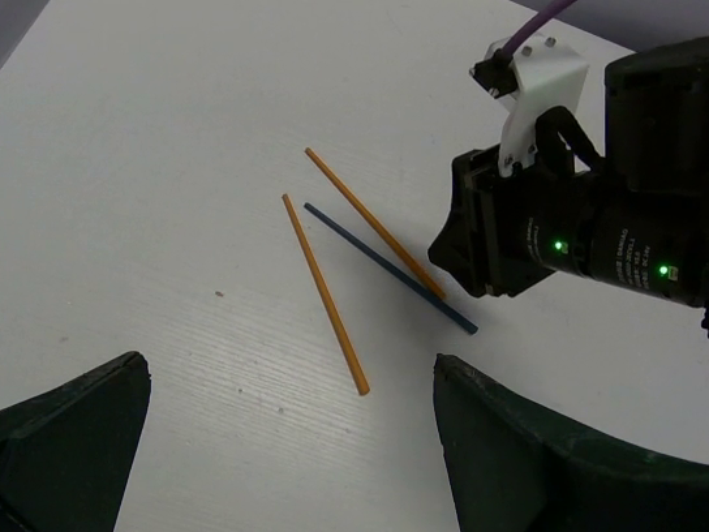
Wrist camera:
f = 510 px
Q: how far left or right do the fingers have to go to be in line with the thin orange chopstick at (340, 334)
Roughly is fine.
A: Probably 3 centimeters to the right.
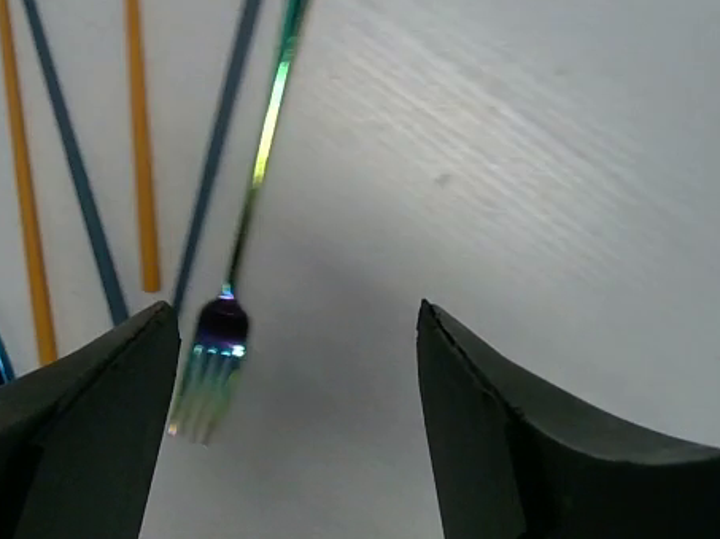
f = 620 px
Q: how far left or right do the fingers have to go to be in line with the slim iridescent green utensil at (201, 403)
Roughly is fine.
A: Probably 5 centimeters to the left.
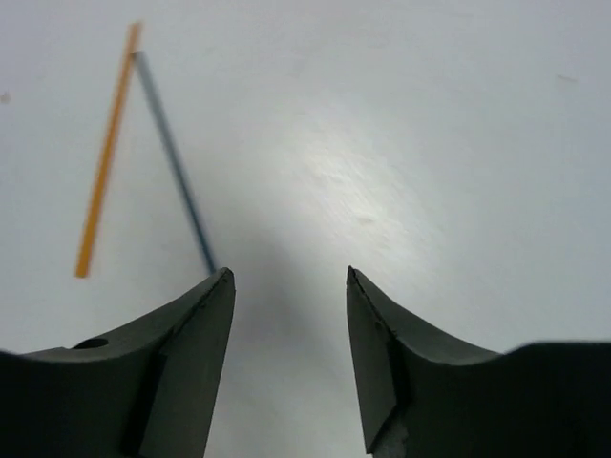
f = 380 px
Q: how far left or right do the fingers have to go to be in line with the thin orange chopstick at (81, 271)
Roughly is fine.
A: Probably 15 centimeters to the left.
